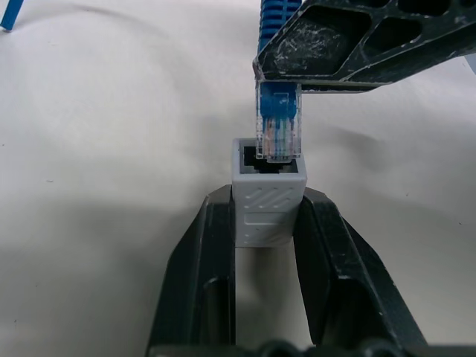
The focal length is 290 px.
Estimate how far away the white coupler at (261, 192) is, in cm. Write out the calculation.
Real size ~ 2.0 cm
Opposite edges: (232, 192), (303, 192)
Apparent size = 303 - 232 = 71 px
Depth = focal length * real size / apparent size = 290 * 2.0 / 71 = 8.2 cm
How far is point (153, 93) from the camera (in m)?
0.136
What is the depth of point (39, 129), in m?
0.117
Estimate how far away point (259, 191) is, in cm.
8.1
